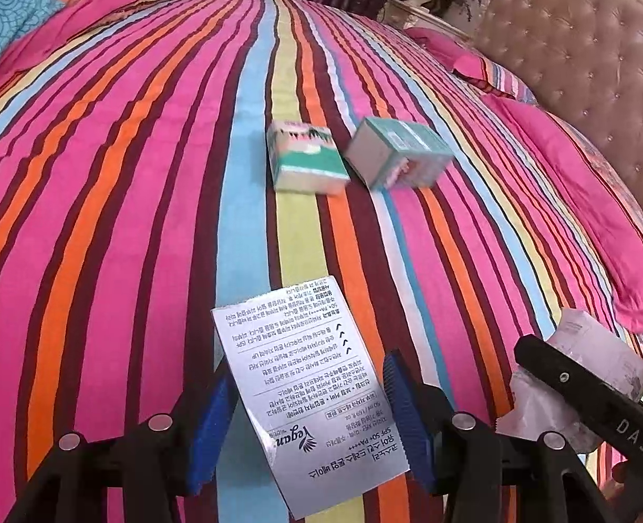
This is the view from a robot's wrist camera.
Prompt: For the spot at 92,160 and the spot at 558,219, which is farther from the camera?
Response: spot at 558,219

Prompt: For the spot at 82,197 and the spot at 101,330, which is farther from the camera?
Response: spot at 82,197

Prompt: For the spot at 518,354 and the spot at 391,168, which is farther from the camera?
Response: spot at 391,168

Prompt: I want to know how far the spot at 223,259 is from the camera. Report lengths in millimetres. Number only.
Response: 177

